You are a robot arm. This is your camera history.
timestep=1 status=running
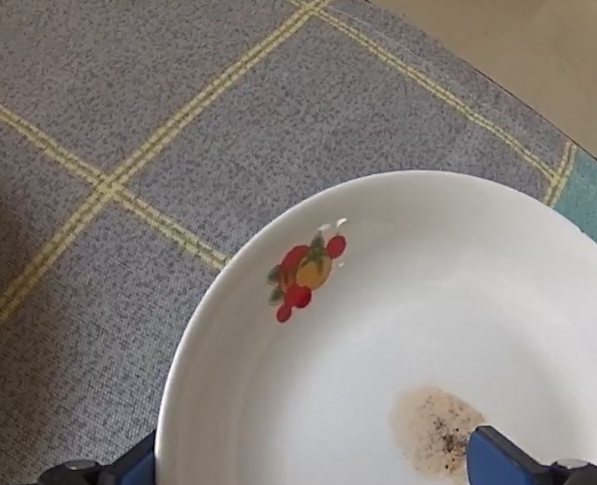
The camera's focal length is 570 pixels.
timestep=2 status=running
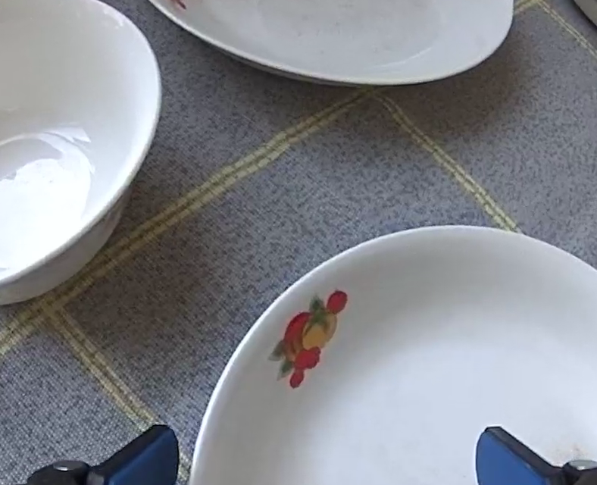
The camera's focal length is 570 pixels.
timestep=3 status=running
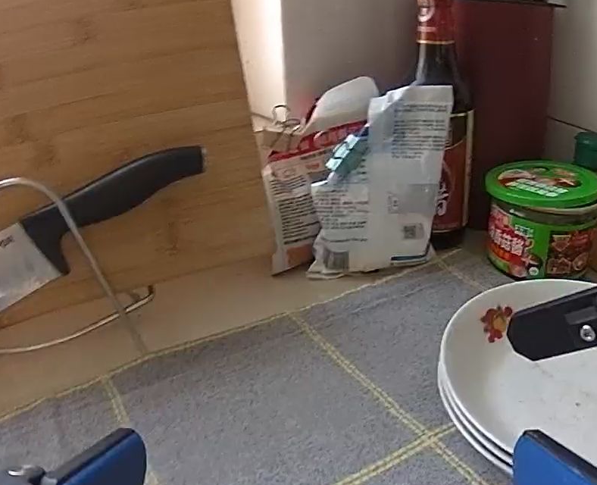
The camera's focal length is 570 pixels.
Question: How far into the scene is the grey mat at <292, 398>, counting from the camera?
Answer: roughly 13.7 inches

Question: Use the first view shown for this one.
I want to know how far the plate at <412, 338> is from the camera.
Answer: roughly 6.7 inches

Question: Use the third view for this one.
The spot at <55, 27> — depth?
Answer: roughly 13.9 inches

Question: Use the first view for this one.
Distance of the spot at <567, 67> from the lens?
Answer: roughly 12.9 inches

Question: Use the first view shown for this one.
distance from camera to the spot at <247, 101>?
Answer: roughly 9.6 inches

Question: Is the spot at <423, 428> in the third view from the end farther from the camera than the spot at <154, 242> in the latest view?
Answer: no

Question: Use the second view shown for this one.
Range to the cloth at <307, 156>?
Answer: roughly 8.5 inches

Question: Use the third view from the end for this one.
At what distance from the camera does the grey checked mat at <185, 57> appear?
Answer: roughly 9.8 inches

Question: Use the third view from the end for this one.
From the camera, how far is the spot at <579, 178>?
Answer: roughly 10.9 inches

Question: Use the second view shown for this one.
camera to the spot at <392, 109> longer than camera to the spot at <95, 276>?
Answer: yes

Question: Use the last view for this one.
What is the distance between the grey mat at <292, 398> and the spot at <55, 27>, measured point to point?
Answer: roughly 11.9 inches

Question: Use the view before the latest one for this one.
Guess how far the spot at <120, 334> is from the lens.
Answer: roughly 6.9 inches

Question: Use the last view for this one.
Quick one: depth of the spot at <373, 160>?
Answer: roughly 17.8 inches

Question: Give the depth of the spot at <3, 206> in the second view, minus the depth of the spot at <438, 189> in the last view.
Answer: -11.3 inches

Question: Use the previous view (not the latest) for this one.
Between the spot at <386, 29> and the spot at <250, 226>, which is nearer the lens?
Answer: the spot at <250, 226>

